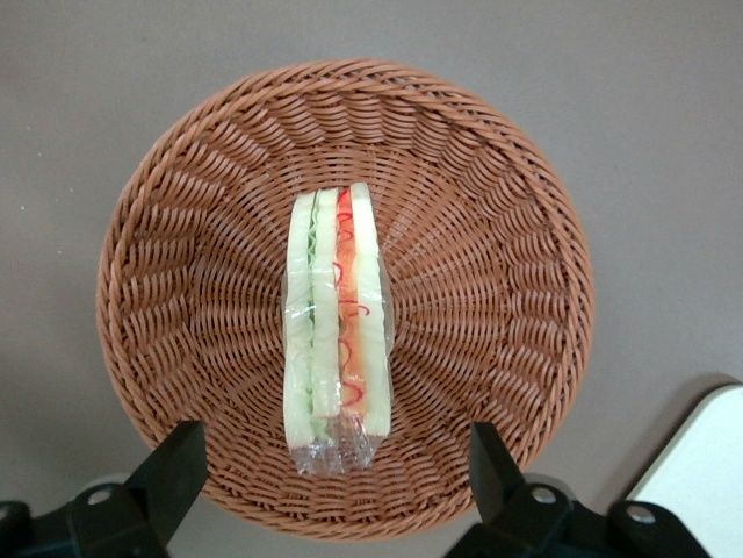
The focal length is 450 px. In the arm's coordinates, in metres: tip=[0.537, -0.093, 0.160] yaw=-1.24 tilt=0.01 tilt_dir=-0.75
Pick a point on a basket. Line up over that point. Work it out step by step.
Basket: pixel (488, 266)
Spot straight below the gripper: (346, 387)
Error right in the image ~ 0.091 m
Error up in the image ~ 0.040 m
Image right, in the arm's axes = (cos(yaw), sin(yaw)) = (cos(-1.24), sin(-1.24)) = (0.325, -0.946)
Image up, in the arm's axes = (-sin(yaw), cos(yaw)) = (0.946, 0.325)
Move = error right * image right + error up * image up = 0.091 * (0.325, -0.946) + 0.040 * (0.946, 0.325) = (0.067, -0.073) m
New position = tip + move = (0.537, -0.093) + (0.067, -0.073) = (0.604, -0.166) m
Length of the move = sqrt(0.067**2 + (-0.073)**2) = 0.099 m
Lined up before the move (within 0.02 m)? 0.099 >= 0.02, so no
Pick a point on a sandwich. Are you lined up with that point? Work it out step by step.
Sandwich: pixel (334, 314)
Spot straight below the gripper: (346, 387)
Error right in the image ~ -0.006 m
Error up in the image ~ 0.029 m
Image right, in the arm's axes = (cos(yaw), sin(yaw)) = (cos(-1.24), sin(-1.24)) = (0.325, -0.946)
Image up, in the arm's axes = (-sin(yaw), cos(yaw)) = (0.946, 0.325)
Move = error right * image right + error up * image up = -0.006 * (0.325, -0.946) + 0.029 * (0.946, 0.325) = (0.025, 0.015) m
New position = tip + move = (0.537, -0.093) + (0.025, 0.015) = (0.562, -0.078) m
Length of the move = sqrt(0.025**2 + 0.015**2) = 0.029 m
Lined up (within 0.02 m)? 0.029 >= 0.02, so no
